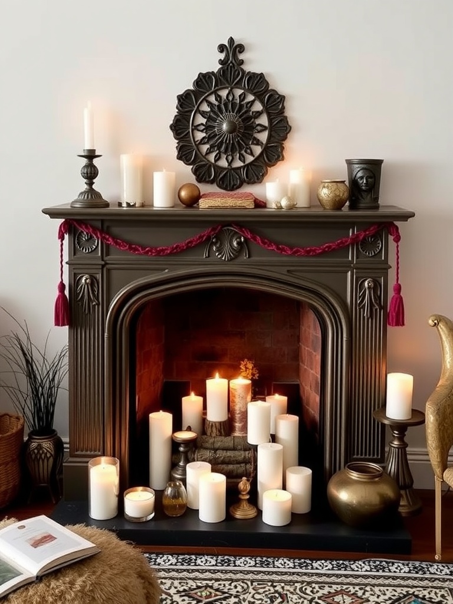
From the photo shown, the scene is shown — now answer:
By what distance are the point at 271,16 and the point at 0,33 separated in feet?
3.91

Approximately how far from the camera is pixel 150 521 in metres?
2.94

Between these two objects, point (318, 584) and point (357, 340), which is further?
point (357, 340)

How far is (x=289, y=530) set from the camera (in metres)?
2.87

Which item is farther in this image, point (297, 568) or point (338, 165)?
point (338, 165)

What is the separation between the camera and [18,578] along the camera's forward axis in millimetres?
1809

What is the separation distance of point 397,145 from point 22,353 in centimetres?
193

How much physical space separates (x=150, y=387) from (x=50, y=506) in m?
0.68

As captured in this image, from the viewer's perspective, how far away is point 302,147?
324cm

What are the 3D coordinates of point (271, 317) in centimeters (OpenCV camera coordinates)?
(21, 7, 351)

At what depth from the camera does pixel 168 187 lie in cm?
312

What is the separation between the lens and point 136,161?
315cm

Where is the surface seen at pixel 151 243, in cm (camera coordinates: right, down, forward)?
(-31, -24, 307)

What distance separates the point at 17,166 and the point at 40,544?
1913 mm

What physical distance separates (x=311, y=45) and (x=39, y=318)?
68.0 inches

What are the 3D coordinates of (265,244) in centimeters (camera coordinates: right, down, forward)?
(16, -23, 301)

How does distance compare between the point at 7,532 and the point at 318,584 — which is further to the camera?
the point at 318,584

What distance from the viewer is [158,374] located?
11.7 ft

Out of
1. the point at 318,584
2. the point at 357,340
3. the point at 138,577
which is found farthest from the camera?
the point at 357,340

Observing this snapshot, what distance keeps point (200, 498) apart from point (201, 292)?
100 cm

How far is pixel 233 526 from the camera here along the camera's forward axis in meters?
2.90

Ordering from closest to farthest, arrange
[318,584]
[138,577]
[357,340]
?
[138,577] < [318,584] < [357,340]

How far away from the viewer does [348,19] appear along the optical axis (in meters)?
3.17
